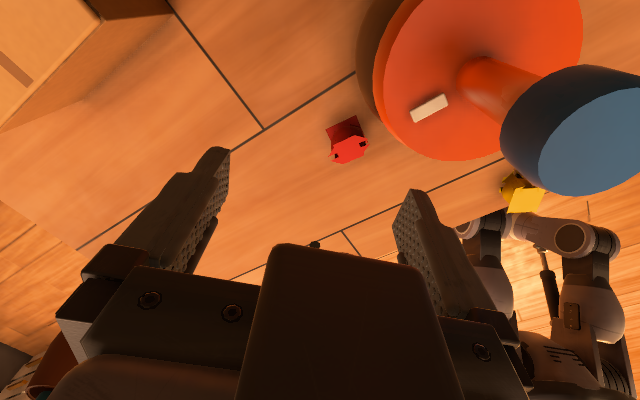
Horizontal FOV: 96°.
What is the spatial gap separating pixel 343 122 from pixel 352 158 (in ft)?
0.119

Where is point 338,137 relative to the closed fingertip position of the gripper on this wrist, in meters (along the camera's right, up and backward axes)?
(0.017, 0.047, -0.082)

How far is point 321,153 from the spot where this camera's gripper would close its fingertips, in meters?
0.122

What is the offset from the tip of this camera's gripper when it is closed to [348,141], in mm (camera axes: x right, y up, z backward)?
(24, 42, -76)

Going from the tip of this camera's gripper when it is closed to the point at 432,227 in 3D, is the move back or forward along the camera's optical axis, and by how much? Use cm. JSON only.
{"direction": "back", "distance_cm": 2.9}

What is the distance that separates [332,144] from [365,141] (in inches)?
1.11

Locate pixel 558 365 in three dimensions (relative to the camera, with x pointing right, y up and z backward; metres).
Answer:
(0.516, -0.358, -0.626)

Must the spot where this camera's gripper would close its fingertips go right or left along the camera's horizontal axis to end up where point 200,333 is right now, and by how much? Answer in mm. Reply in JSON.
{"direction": "left", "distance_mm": 23}

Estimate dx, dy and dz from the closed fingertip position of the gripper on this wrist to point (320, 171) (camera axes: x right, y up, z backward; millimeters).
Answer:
(2, 23, -127)

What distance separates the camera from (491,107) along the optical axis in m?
0.123

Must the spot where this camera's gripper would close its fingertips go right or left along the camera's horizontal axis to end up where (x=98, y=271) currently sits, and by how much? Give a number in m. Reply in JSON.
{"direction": "left", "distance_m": 0.056}

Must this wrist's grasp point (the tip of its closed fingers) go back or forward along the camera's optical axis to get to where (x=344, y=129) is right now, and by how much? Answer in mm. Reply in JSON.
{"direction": "forward", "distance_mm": 82}

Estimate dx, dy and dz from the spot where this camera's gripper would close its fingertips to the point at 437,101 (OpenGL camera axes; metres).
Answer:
(0.066, 0.049, 0.000)

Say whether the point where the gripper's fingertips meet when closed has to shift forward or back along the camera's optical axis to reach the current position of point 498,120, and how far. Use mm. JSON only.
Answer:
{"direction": "back", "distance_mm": 39}

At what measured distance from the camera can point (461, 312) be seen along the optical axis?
94 millimetres

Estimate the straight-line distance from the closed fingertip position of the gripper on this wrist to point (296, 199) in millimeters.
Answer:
150

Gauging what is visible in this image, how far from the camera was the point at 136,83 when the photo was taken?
0.795 ft

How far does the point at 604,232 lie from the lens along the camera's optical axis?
0.777 m

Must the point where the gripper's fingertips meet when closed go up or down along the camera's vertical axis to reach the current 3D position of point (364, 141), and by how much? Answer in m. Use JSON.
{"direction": "up", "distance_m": 0.045}

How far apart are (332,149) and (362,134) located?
28mm
